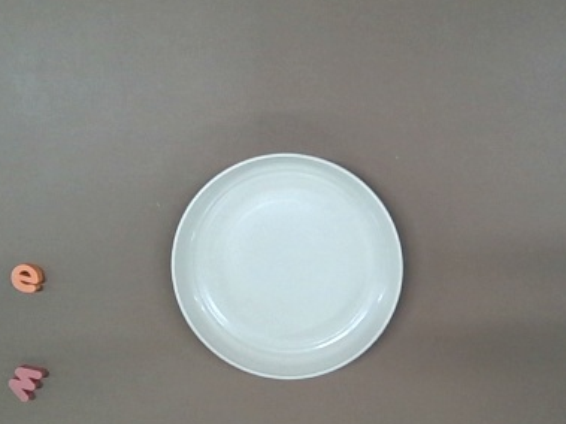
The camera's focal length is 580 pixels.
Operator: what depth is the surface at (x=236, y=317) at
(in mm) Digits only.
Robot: 524
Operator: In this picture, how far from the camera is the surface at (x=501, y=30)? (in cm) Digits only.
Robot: 47.8
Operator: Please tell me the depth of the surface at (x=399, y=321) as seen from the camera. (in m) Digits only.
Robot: 0.514
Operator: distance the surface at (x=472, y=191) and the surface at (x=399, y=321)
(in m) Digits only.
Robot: 0.133
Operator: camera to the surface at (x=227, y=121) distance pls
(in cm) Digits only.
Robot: 51.0
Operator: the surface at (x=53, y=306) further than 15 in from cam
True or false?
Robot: true
